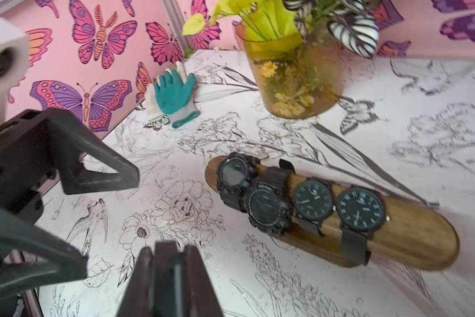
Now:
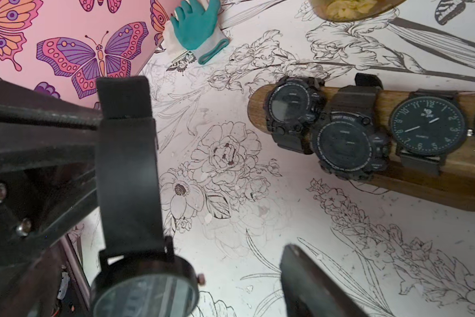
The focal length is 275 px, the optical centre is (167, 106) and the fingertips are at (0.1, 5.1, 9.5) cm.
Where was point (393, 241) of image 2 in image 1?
[294, 286]
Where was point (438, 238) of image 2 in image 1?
[322, 284]
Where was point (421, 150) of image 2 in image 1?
[309, 216]
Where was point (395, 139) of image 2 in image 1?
[295, 207]
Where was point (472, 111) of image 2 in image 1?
[337, 195]
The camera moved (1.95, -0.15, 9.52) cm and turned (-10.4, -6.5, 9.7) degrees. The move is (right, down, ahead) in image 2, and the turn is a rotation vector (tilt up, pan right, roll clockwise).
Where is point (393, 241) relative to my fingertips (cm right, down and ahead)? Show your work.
Match in image 1: (294, 286)
Lens distortion: small
With the camera's turn undone = (294, 286) rotated by (10.4, 6.5, -9.7) degrees = (345, 206)
Shift in x = 345 − 393 = -48 px
Pixels from centre = 345 − 167 = 178 px
Depth = (focal length × move right − pixels from centre × move ahead) / shift = (275 × 1.95 − 178 × 9.52) / (-48) = (536.25 − 1694.56) / (-48) = -1158.31 / (-48) = 24.1 cm
Right of the camera ≈ 19.9 cm
Down from the camera ≈ 11.0 cm
Offset = (right, down, depth) − fingertips = (19.9, 11.0, 24.1) − (0.1, 5.1, 9.5) = (19.8, 5.9, 14.6) cm
Is that point where the fingertips would close? no
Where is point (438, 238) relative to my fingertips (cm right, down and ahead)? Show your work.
Match in image 1: (322, 284)
Lens distortion: small
With the camera's turn undone = (322, 284) rotated by (10.4, 6.5, -9.7) degrees = (374, 201)
Shift in x = 374 − 438 = -64 px
Pixels from centre = 374 − 167 = 207 px
Depth = (focal length × move right − pixels from centre × move ahead) / shift = (275 × 1.95 − 207 × 9.52) / (-64) = (536.25 − 1970.64) / (-64) = -1434.39 / (-64) = 22.4 cm
Right of the camera ≈ 22.1 cm
Down from the camera ≈ 10.0 cm
Offset = (right, down, depth) − fingertips = (22.1, 10.0, 22.4) − (0.1, 5.1, 9.5) = (22.0, 4.9, 12.9) cm
Is that point where the fingertips would close? no
